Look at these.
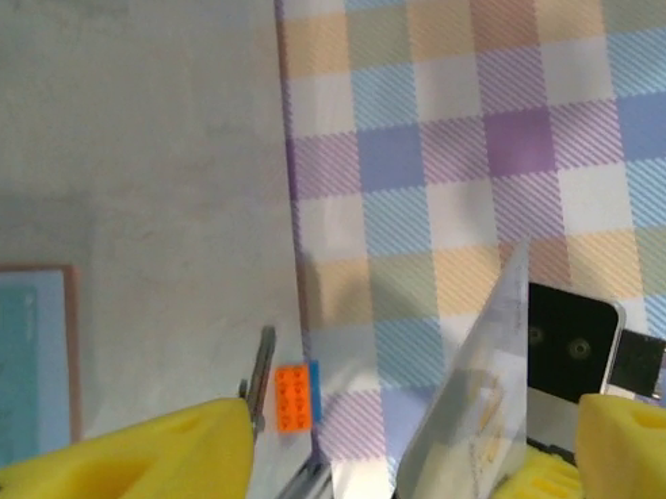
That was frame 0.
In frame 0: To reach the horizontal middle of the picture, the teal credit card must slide right.
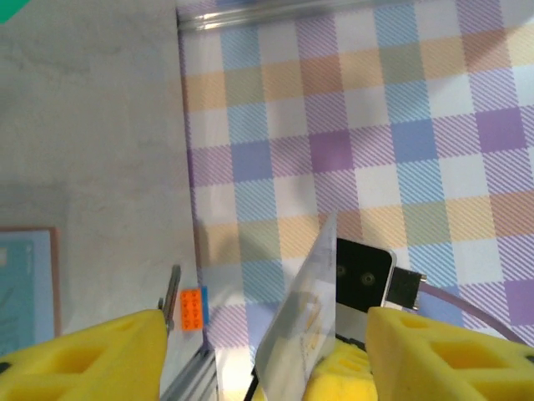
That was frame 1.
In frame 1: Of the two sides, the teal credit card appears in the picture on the left.
